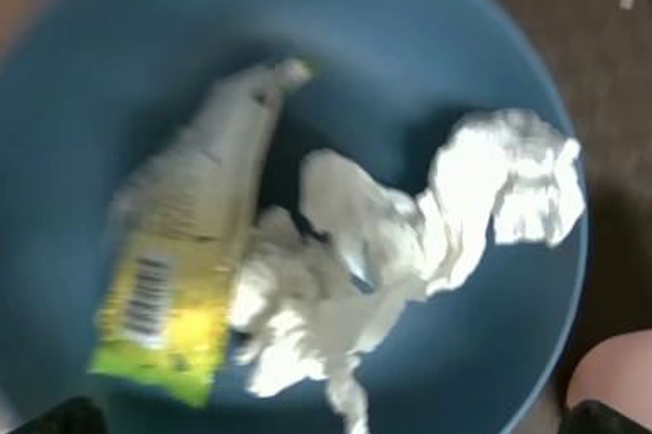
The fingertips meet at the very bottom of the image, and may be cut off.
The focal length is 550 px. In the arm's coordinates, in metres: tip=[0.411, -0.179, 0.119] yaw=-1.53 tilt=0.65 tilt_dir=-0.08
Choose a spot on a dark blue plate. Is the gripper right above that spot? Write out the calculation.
Dark blue plate: pixel (215, 0)
Going straight down, the gripper lands at: (303, 384)
Error right in the image ≈ -0.037 m
Error up in the image ≈ 0.145 m
Image right, in the arm's axes = (cos(yaw), sin(yaw)) = (cos(-1.53), sin(-1.53)) = (0.041, -0.999)
Image up, in the arm's axes = (-sin(yaw), cos(yaw)) = (0.999, 0.041)
Move = error right × image right + error up × image up = -0.037 × (0.041, -0.999) + 0.145 × (0.999, 0.041) = (0.143, 0.043) m
New position = tip + move = (0.411, -0.179) + (0.143, 0.043) = (0.554, -0.136) m
Length of the move = √(0.143² + 0.043²) = 0.149 m
Lined up (within 0.02 m)? 0.149 ≥ 0.02, so no
